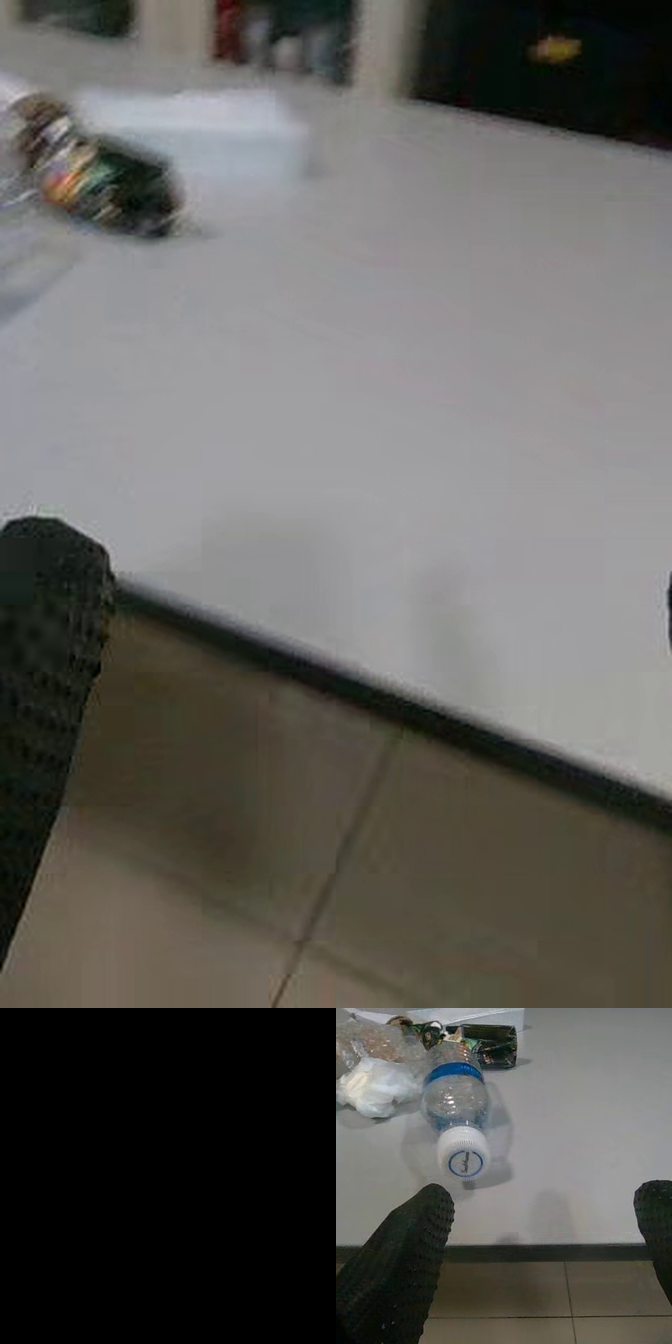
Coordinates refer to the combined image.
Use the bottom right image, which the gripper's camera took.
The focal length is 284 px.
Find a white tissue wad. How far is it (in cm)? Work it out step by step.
Pixel: (372, 1085)
Edges: (350, 1105), (408, 1066)
Apparent size = sqrt((408 - 350)^2 + (1105 - 1066)^2) = 70 px
Physical size: about 6.2 cm
Depth = focal length * physical size / apparent size = 284 * 6.2 / 70 = 25.2 cm
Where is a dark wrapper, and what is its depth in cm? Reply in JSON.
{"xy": [487, 1040], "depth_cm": 31.4}
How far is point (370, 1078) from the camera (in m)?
0.240
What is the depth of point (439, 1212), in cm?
8.7
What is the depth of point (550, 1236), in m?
0.164
